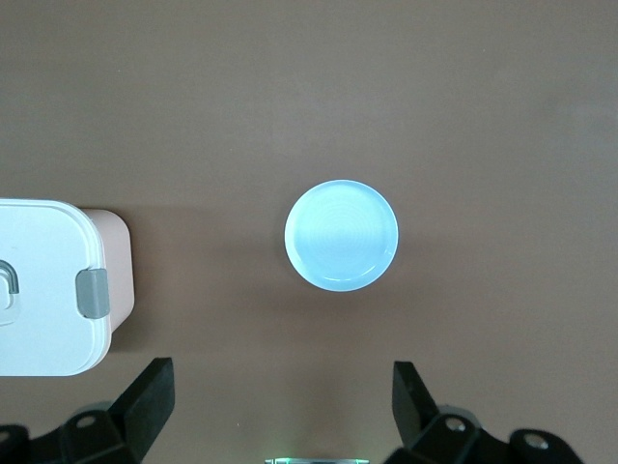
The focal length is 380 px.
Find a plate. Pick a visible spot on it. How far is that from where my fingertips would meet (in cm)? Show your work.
Where the fingertips would meet: pixel (286, 369), depth ≈ 16.4 cm
Plate: pixel (342, 234), depth ≈ 62.2 cm
Forward = object depth − fingertip depth = 62.2 − 16.4 = 45.8 cm
Right of the fingertips ≈ 6.2 cm
Down from the fingertips ≈ -5.8 cm
Distance = √(forward² + right² + down²) = √(45.8² + 6.2² + (-5.8)²) = 46.6 cm
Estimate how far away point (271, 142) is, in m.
0.604
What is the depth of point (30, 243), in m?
0.476
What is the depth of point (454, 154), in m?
0.605
